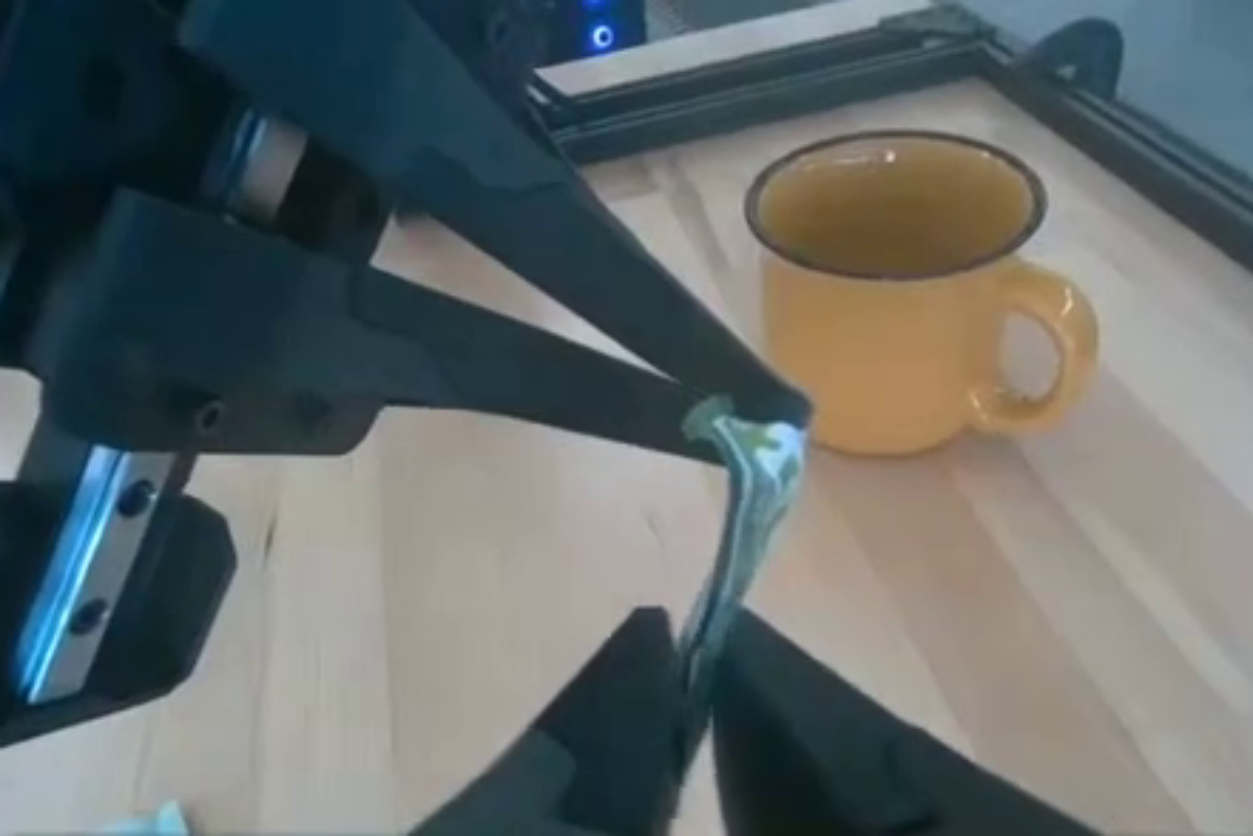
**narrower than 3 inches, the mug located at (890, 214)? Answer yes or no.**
No

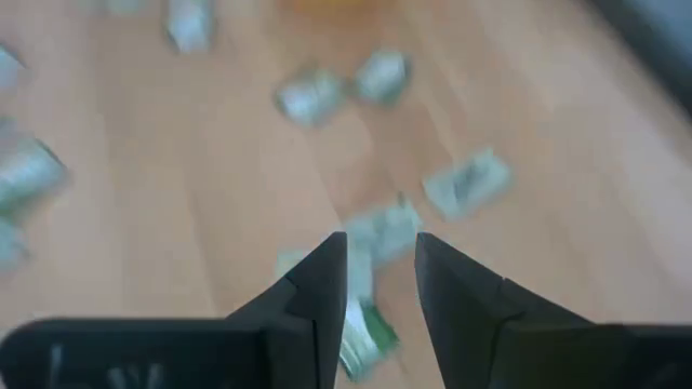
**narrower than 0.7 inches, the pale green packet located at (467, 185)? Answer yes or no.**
No

